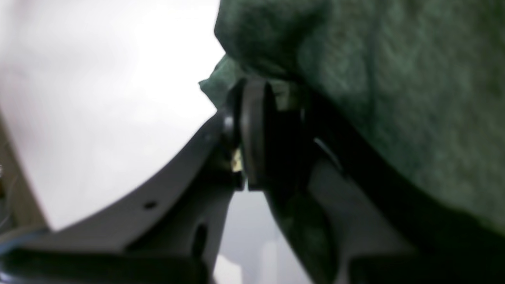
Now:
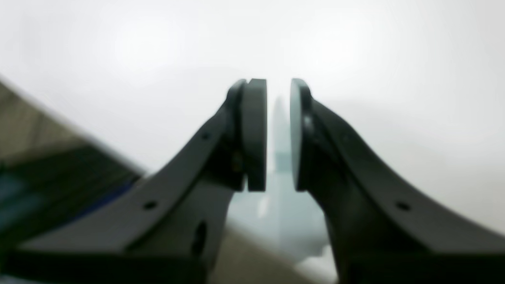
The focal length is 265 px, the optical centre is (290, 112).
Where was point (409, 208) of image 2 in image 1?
on the gripper
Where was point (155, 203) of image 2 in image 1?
on the gripper
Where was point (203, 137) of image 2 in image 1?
on the gripper
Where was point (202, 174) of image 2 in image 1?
on the gripper
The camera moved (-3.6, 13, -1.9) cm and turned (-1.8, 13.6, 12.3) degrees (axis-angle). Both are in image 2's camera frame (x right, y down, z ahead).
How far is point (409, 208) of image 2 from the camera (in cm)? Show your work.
Same point in image 1: it moves with the camera, so can't triangulate
Depth by eye ≈ 5.6 cm
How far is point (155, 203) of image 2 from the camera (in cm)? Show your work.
Same point in image 1: it moves with the camera, so can't triangulate
Depth by eye ≈ 5.8 cm
